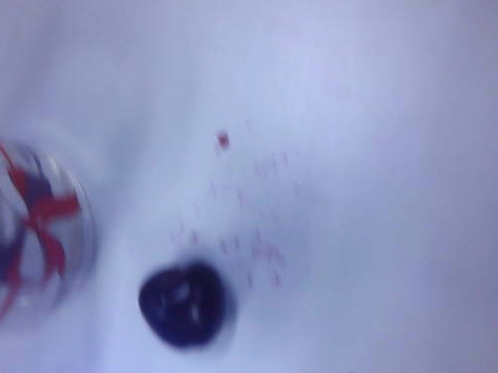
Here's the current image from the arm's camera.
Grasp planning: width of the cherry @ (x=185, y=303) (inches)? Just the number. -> 1.2
